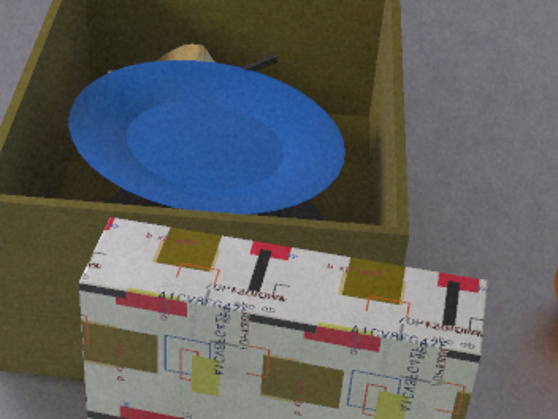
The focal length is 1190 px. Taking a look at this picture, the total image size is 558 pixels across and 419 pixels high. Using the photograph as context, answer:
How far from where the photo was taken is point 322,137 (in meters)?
0.977

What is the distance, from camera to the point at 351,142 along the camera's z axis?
1178 mm

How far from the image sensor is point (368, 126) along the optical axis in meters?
1.201

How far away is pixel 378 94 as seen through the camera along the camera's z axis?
111.4 centimetres

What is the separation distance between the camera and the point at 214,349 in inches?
23.56
